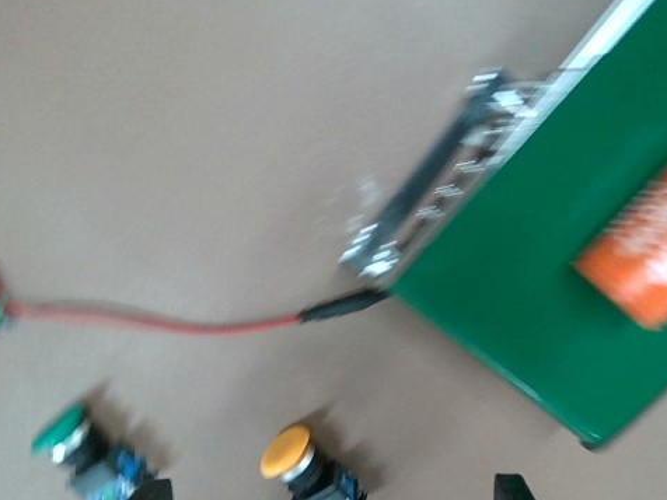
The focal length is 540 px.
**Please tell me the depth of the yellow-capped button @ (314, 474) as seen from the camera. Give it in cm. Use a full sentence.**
In camera coordinates, the yellow-capped button @ (314, 474) has a depth of 35.2 cm.

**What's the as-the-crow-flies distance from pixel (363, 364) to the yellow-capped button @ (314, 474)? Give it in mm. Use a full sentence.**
In the real scene, pixel (363, 364) and the yellow-capped button @ (314, 474) are separated by 79 mm, point to point.

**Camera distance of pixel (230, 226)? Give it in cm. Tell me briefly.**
From the lens, pixel (230, 226) is about 34.0 cm away.

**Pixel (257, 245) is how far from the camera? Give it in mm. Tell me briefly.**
Pixel (257, 245) appears at a camera distance of 342 mm.

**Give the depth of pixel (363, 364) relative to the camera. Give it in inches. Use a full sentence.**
From the viewpoint of this photo, pixel (363, 364) is 14.0 in away.

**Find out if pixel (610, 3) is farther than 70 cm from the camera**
no

